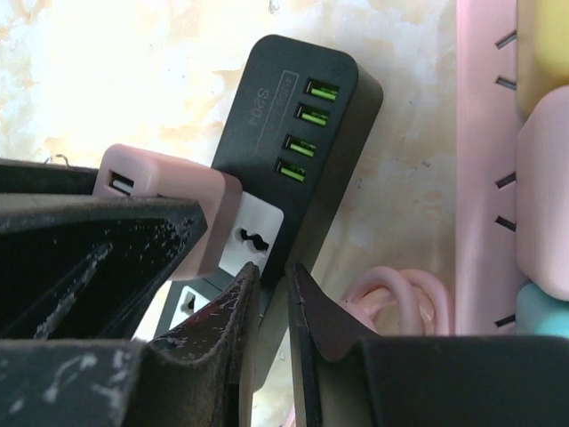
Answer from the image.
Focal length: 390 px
Prompt: To measure how far the pink power strip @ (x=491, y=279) is from the gripper, holding the tape's zero end at the gripper, which way would the tape run as seen from the camera, left or right?
Options: left | right
Response: right

Prompt: A stop to keep the pink power strip from being dragged toward the gripper should go on which side of the pink power strip, right or left, in the camera's view?
Options: left | right
Response: left

